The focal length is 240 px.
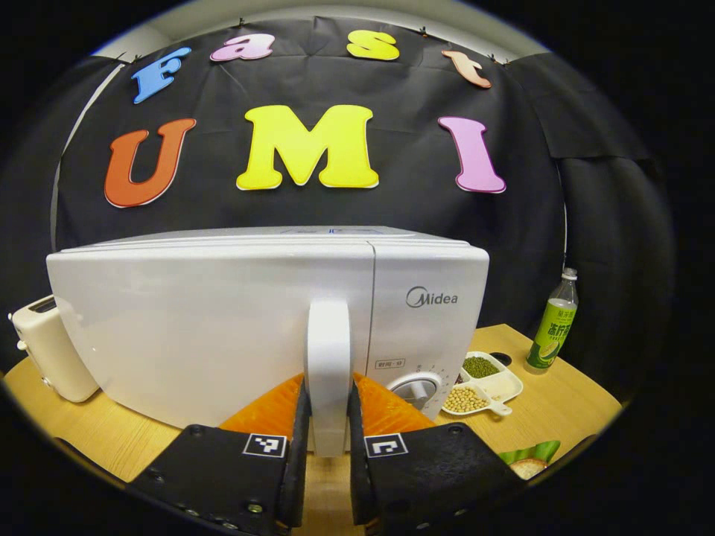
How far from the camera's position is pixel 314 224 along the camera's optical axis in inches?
20.62

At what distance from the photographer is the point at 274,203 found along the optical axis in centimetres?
50.0

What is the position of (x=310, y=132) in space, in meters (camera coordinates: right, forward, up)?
(-0.105, 0.485, 0.377)

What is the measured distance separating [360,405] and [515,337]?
50.5 centimetres

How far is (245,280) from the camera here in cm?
10.8

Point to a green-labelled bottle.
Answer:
[553,327]

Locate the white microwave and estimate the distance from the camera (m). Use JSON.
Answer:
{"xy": [192, 327], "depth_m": 0.110}

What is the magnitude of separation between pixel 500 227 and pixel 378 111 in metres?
0.483

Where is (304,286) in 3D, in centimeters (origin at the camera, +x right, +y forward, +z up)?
(-2.6, 11.3, -1.0)

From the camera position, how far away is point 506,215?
0.572 metres

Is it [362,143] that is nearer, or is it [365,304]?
[365,304]

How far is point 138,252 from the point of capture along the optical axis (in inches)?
3.86

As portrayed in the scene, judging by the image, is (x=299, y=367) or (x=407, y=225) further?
(x=407, y=225)

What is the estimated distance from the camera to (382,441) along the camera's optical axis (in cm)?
6.5

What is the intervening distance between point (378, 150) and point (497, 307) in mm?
587

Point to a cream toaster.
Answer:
(52, 353)

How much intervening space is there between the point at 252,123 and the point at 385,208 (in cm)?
41.9

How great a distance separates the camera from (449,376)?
14.2cm

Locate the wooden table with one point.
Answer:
[103,432]

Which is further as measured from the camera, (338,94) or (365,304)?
(338,94)

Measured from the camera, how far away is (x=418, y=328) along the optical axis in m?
0.126
